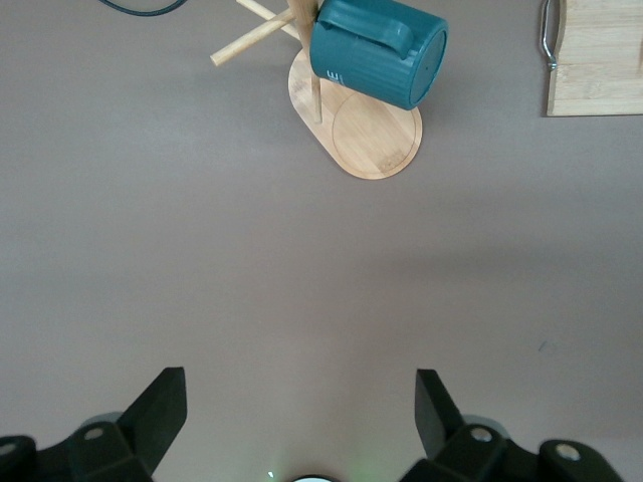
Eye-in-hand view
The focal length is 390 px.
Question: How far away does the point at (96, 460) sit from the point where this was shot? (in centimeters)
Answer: 9.6 cm

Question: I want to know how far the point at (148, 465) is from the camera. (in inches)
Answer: 4.7 in

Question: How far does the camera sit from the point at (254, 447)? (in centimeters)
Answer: 68.8 cm

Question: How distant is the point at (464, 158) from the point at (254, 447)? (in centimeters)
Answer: 60.0 cm

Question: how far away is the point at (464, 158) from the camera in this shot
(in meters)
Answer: 0.570 m

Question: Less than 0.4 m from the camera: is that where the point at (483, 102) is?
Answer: no

